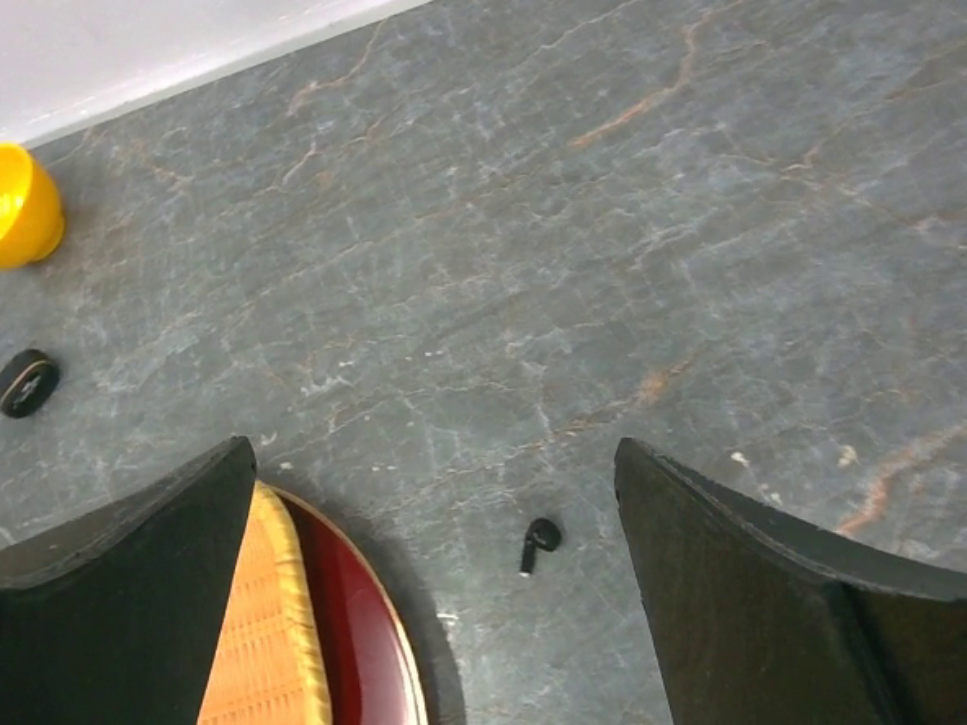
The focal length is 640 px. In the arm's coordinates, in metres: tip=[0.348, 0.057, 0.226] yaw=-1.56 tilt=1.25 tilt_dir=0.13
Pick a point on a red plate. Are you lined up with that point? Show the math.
Red plate: pixel (369, 663)
Where the gripper would land, going straight down: (580, 537)
Gap right in the image ≈ -0.116 m
Gap up in the image ≈ -0.062 m
Image right, in the arm's axes = (cos(yaw), sin(yaw)) = (cos(-1.56), sin(-1.56)) = (0.011, -1.000)
Image up, in the arm's axes = (-sin(yaw), cos(yaw)) = (1.000, 0.011)
Move = gap right · image right + gap up · image up = -0.116 · (0.011, -1.000) + (-0.062) · (1.000, 0.011) = (-0.063, 0.115) m
Goal = tip + move = (0.348, 0.057) + (-0.063, 0.115) = (0.285, 0.172) m
Length of the move = √((-0.063)² + 0.115²) = 0.131 m
Lined up (within 0.02 m)? 0.131 ≥ 0.02, so no
